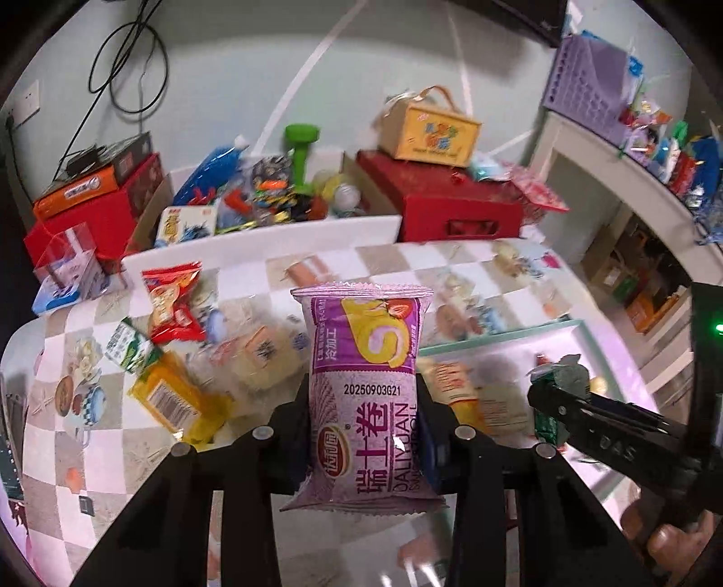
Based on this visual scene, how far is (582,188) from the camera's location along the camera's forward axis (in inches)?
36.16

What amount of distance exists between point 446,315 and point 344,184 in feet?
0.92

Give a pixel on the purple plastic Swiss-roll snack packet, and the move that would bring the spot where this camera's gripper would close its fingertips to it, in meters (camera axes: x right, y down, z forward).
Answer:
[366, 389], offset (0.002, -0.010, -0.044)

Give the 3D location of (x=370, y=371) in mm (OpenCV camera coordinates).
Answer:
(3, 20, 89)

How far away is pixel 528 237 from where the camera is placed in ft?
1.98

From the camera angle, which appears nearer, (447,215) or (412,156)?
(447,215)

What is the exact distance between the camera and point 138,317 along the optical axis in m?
0.25

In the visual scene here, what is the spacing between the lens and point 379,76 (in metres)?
0.45

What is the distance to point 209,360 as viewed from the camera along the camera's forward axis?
0.25 m

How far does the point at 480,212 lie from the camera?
50.4 cm

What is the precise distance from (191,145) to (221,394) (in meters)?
0.54

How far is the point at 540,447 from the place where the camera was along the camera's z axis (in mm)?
64

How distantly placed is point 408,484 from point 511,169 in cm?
79.9

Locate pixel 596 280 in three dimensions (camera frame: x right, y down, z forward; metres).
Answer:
(1.468, -0.188, 1.258)

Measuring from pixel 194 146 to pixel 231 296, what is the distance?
42.5cm

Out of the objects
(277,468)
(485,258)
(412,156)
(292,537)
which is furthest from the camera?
(412,156)

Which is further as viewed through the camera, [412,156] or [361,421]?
[412,156]

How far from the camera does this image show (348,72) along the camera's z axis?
425mm
